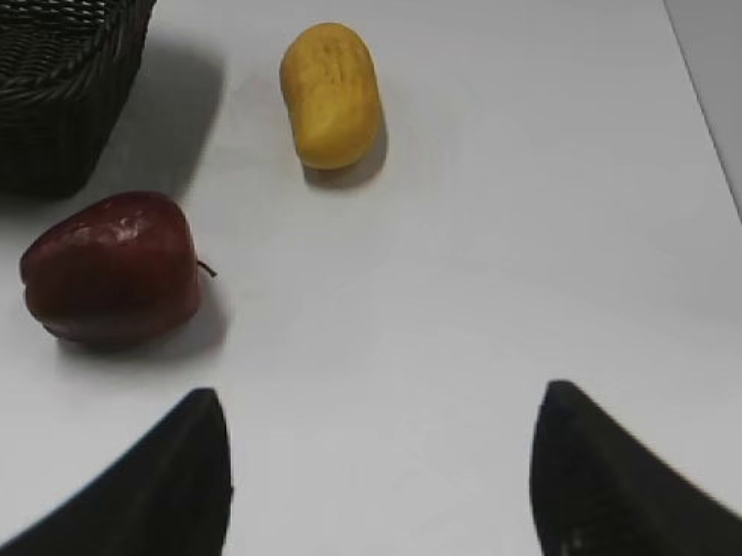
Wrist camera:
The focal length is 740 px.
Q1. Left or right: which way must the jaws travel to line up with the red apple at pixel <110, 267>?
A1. Left.

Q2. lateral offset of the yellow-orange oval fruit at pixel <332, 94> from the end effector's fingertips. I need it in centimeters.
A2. 2.6 centimeters left.

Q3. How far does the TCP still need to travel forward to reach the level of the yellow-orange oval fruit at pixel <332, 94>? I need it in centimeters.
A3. Roughly 36.3 centimeters.

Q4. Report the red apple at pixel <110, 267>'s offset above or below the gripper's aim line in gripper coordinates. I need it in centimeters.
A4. 5.6 centimeters down.

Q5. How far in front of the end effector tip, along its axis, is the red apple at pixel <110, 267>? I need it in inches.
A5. Roughly 8.5 inches.

